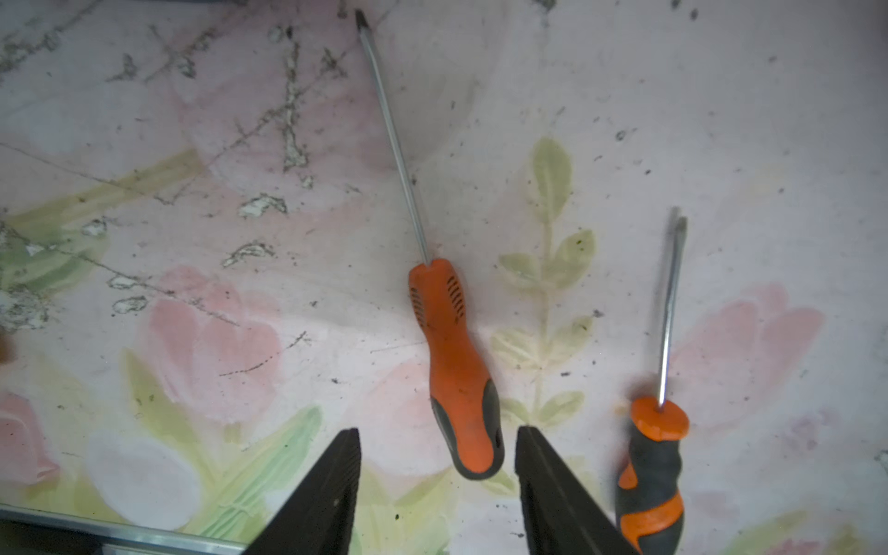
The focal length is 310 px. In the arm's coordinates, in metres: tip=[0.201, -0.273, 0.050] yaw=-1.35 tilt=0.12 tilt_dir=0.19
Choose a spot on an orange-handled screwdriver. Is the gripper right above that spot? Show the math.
Orange-handled screwdriver: at (456, 375)
Going straight down, the gripper lands at: (438, 400)
Gap right in the picture ~ 0.007 m
Gap up in the picture ~ 0.009 m
Picture right, in the arm's axes = (cos(yaw), sin(yaw)) = (cos(-1.35), sin(-1.35)) = (0.219, -0.976)
Picture up, in the arm's axes = (-sin(yaw), cos(yaw)) = (0.976, 0.219)
Move = gap right * picture right + gap up * picture up = 0.007 * (0.219, -0.976) + 0.009 * (0.976, 0.219) = (0.010, -0.005) m
New position = tip + move = (0.201, -0.273) + (0.010, -0.005) = (0.211, -0.278) m
Distance to move = sqrt(0.010**2 + (-0.005)**2) = 0.011 m
Lined up (within 0.02 m)? 0.011 < 0.02, so yes
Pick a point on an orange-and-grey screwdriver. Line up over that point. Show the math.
Orange-and-grey screwdriver: at (656, 461)
Going straight down, the gripper lands at: (438, 400)
Gap right in the picture ~ 0.089 m
Gap up in the picture ~ -0.031 m
Picture right, in the arm's axes = (cos(yaw), sin(yaw)) = (cos(-1.35), sin(-1.35)) = (0.219, -0.976)
Picture up, in the arm's axes = (-sin(yaw), cos(yaw)) = (0.976, 0.219)
Move = gap right * picture right + gap up * picture up = 0.089 * (0.219, -0.976) + (-0.031) * (0.976, 0.219) = (-0.011, -0.094) m
New position = tip + move = (0.201, -0.273) + (-0.011, -0.094) = (0.190, -0.367) m
Distance to move = sqrt((-0.011)**2 + (-0.094)**2) = 0.095 m
Lined up before the move (within 0.02 m)? 0.095 >= 0.02, so no
